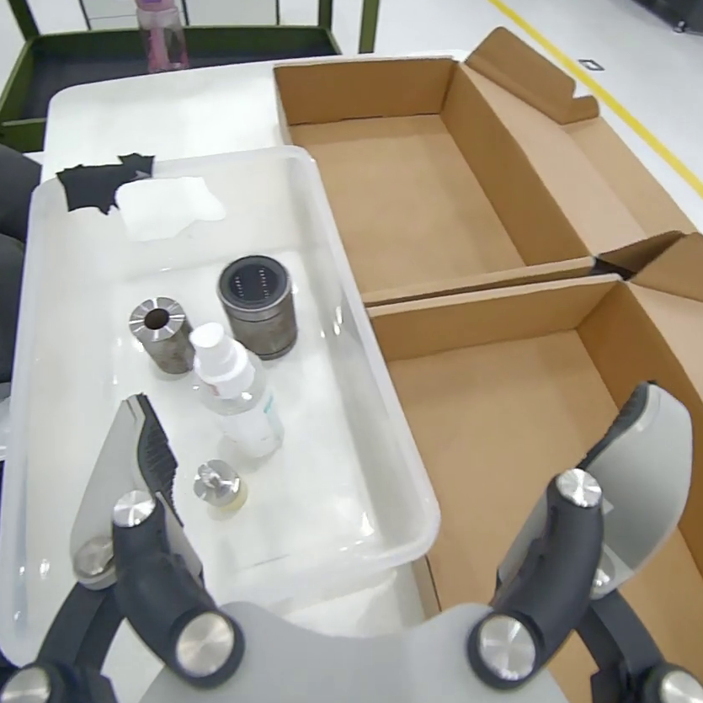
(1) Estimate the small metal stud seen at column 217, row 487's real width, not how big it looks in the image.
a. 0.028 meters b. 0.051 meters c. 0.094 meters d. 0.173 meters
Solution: a
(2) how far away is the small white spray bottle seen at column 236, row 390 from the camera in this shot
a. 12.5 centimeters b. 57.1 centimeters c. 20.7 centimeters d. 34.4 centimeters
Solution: c
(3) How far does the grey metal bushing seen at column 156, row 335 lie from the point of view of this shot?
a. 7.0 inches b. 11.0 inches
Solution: b
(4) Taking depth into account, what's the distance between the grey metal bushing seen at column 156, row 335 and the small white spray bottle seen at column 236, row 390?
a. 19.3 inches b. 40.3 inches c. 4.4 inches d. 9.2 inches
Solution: c
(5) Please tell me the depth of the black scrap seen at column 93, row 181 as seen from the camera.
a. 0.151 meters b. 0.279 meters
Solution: b
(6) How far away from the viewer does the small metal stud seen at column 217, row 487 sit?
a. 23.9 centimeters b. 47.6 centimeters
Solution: a
